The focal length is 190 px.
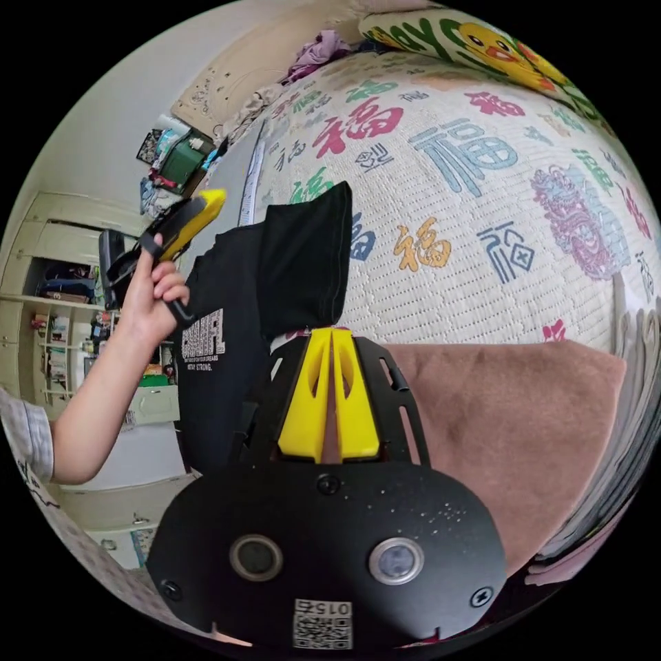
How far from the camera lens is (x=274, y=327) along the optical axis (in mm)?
309

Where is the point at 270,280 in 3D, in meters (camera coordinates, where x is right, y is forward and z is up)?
(-0.107, 0.321, 0.096)

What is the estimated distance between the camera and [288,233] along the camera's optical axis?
0.991 ft

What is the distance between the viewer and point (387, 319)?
0.696 ft

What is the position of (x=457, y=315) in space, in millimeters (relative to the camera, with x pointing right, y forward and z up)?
(129, 173, 21)

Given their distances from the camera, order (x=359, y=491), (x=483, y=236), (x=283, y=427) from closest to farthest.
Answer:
(x=359, y=491), (x=283, y=427), (x=483, y=236)

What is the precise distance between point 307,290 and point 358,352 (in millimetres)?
194

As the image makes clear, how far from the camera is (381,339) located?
0.712 feet

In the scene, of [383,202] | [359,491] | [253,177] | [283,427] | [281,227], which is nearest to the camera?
[359,491]

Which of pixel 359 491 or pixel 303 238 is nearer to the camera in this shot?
pixel 359 491

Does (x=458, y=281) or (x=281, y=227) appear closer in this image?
(x=458, y=281)

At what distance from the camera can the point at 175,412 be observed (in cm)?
162.3

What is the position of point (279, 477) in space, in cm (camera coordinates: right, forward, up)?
(-1.5, 4.5, -4.0)

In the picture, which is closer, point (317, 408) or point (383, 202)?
point (317, 408)

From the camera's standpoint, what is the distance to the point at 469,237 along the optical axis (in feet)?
0.540

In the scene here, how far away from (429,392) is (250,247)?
41.3 centimetres

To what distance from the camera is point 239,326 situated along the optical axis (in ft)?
1.179

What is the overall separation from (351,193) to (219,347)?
1.329 feet

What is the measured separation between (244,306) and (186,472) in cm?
312.3

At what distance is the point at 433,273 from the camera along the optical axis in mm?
186

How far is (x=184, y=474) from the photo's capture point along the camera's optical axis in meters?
1.818

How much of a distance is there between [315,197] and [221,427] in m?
0.525
